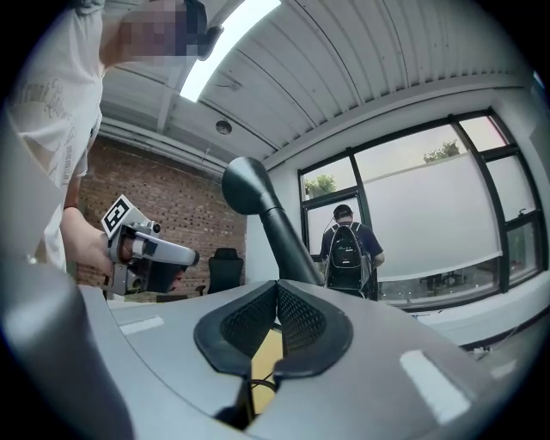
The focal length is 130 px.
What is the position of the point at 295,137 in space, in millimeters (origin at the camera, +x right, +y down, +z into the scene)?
(289, -1304, 1886)

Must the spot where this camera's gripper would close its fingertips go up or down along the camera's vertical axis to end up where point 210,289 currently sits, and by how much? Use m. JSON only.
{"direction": "down", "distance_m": 0.955}

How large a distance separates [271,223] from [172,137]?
2654mm

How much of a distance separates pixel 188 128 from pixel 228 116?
2.300ft

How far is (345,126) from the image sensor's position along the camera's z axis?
4.607 feet

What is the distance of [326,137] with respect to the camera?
1.648 meters

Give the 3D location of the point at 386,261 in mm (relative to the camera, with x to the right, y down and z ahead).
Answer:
(1214, 490, 1154)

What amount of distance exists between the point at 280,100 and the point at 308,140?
2.253 ft

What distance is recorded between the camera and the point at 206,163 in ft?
6.081

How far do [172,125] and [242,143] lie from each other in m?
1.202

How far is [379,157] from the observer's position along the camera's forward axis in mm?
1391

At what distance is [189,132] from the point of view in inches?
64.24

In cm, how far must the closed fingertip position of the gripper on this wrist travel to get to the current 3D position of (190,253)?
12.7

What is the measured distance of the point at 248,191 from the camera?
9.45 inches

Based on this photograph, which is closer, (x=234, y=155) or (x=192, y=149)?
(x=192, y=149)

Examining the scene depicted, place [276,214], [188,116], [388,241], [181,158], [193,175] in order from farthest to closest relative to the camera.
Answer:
[193,175], [181,158], [188,116], [388,241], [276,214]

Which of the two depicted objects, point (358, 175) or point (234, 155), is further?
point (234, 155)

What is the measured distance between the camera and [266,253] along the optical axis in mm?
2017

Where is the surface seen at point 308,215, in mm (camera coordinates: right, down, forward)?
(483, -39, 1998)

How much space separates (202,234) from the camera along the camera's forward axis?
1.913 m

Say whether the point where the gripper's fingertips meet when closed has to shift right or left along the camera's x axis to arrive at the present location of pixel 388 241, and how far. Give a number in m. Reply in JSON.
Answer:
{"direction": "right", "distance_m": 1.262}

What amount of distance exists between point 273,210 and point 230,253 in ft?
6.125

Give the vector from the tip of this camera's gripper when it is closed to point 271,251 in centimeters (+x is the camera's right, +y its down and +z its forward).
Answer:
(-8.8, 46.7, 185.6)

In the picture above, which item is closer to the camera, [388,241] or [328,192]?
[388,241]

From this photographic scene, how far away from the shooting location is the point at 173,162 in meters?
1.693

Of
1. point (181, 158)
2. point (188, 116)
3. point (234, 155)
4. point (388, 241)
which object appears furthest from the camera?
point (234, 155)

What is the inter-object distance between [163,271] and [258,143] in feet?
7.591
